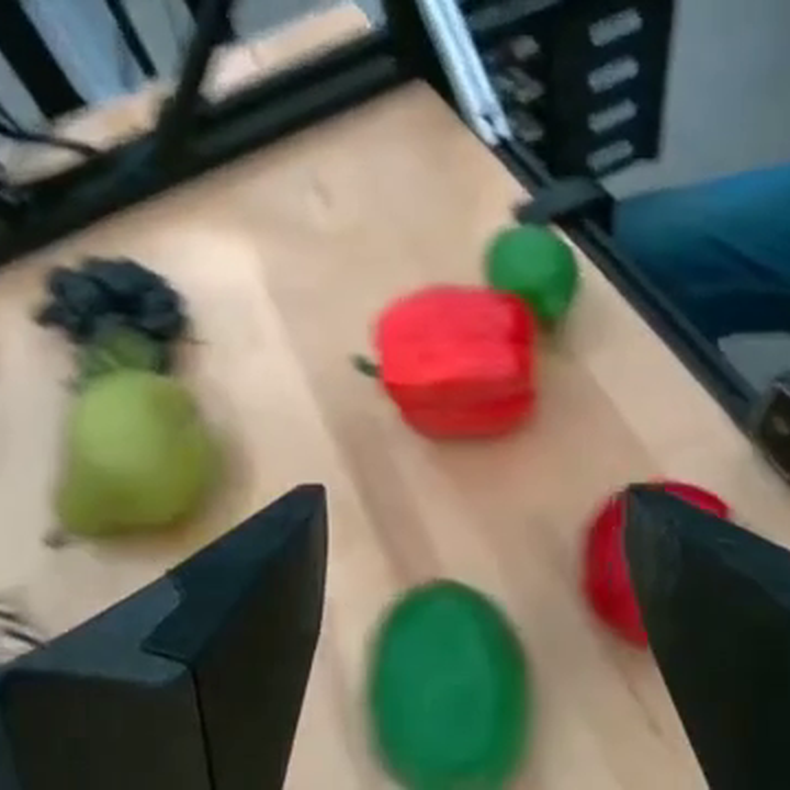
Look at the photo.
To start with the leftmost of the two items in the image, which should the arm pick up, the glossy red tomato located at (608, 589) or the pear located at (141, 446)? the pear
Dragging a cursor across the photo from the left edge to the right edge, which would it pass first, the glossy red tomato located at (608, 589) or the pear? the pear
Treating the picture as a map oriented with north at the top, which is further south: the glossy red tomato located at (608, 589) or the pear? the glossy red tomato
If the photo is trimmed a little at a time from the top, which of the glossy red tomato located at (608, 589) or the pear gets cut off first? the pear
